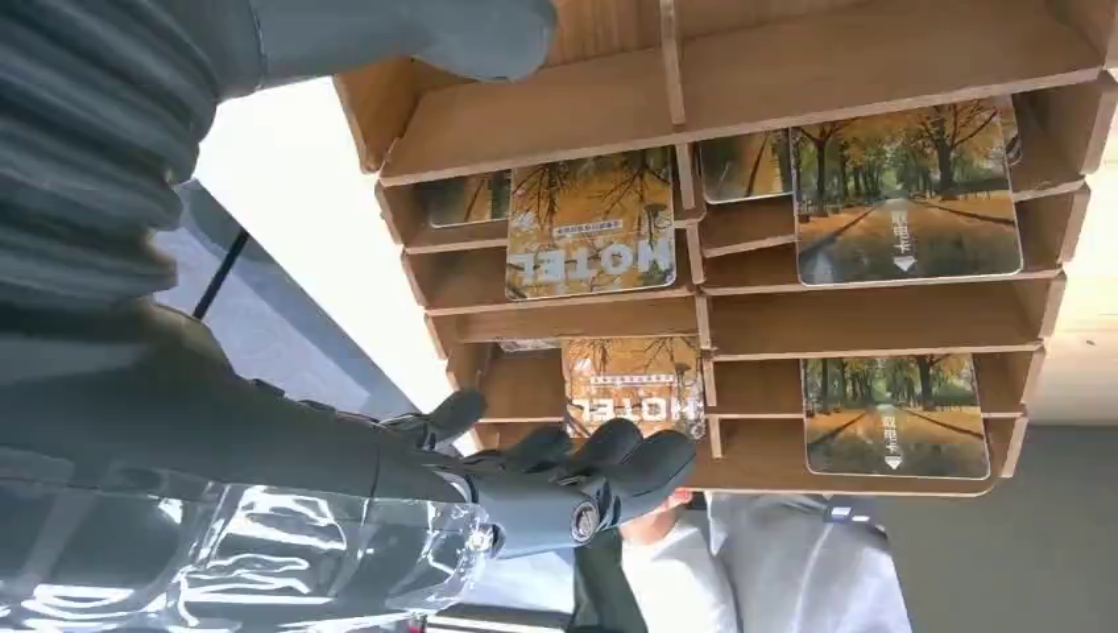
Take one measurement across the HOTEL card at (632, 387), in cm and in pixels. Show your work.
Physical size ≈ 5.1 cm
Opposite edges: (566, 388), (700, 386)
Size in the image = √((700 - 566)² + (388 - 386)²) = 134 px
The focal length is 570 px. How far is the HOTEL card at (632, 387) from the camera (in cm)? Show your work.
Distance = focal length · physical size / size in the image = 570 · 5.1 / 134 = 21.7 cm
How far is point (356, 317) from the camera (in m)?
0.402
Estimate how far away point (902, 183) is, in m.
0.159
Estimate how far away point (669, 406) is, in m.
0.211
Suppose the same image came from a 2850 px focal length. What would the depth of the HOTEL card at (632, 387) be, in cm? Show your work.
Distance = focal length · physical size / size in the image = 2850 · 5.1 / 134 = 108.5 cm
